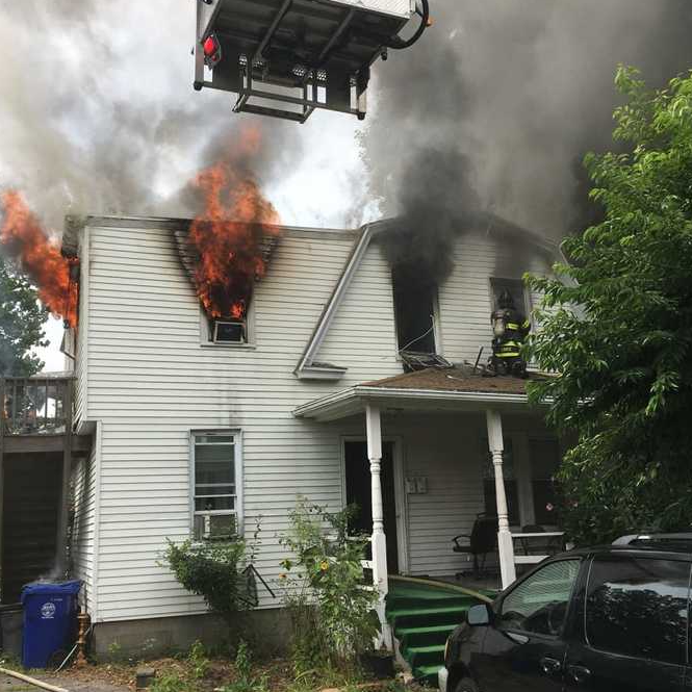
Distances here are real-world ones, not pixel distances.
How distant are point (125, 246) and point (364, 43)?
6.03 m

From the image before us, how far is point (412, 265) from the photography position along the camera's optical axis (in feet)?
43.9

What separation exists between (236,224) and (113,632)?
255 inches

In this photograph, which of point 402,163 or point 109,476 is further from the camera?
point 402,163

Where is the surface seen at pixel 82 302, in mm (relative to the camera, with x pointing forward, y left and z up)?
(12246, 4316, 717)

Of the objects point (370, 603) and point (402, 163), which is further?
point (402, 163)

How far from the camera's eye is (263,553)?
1151cm

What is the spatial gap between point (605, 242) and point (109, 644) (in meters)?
8.51

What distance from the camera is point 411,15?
7.03 meters

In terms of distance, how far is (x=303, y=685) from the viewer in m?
8.82

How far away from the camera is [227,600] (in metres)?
10.4

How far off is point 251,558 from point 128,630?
6.45 ft

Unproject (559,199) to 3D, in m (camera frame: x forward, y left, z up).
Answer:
(13.22, -3.75, 2.58)

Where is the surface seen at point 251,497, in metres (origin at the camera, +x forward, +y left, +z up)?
(11.66, 1.47, -2.36)

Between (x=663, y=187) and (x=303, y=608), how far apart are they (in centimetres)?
698

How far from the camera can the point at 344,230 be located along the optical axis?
43.6 ft

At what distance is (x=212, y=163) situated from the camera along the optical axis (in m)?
11.8

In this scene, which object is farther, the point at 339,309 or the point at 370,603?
the point at 339,309

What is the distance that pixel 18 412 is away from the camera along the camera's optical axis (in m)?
12.4

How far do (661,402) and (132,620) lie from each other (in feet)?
27.2

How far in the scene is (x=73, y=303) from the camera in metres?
14.1
